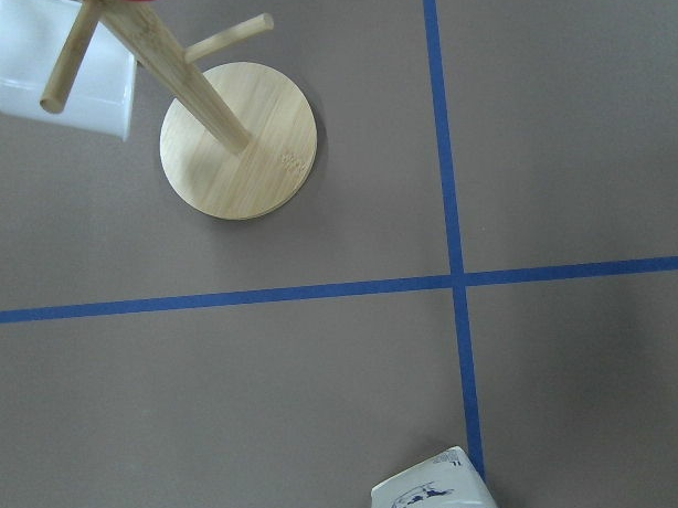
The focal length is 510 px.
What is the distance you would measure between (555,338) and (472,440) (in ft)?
0.32

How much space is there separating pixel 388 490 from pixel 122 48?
1.042 feet

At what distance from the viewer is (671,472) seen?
35.9 cm

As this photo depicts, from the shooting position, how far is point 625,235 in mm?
378

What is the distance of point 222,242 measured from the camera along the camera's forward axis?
406 millimetres

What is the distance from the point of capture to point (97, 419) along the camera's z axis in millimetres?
400

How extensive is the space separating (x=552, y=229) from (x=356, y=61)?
7.94 inches

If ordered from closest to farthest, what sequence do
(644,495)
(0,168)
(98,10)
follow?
(98,10) < (644,495) < (0,168)

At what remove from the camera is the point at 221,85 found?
405 millimetres

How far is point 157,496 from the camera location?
1.280 ft

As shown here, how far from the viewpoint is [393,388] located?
382 millimetres

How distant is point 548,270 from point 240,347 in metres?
0.24

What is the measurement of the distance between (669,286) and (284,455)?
0.31m

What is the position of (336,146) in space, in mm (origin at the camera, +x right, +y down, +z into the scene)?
(-2, -85, 406)

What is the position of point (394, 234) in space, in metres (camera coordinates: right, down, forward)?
(0.043, -0.015, 0.394)

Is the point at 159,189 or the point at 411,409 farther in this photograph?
the point at 159,189

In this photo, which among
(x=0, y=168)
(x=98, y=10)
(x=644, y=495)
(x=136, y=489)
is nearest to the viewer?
(x=98, y=10)

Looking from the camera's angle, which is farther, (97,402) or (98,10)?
(97,402)

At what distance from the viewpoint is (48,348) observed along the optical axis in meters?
0.41

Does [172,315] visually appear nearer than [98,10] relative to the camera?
No

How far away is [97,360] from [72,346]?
0.081ft

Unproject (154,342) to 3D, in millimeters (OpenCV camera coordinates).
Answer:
(-146, 70, 403)

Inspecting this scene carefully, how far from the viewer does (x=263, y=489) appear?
383 millimetres
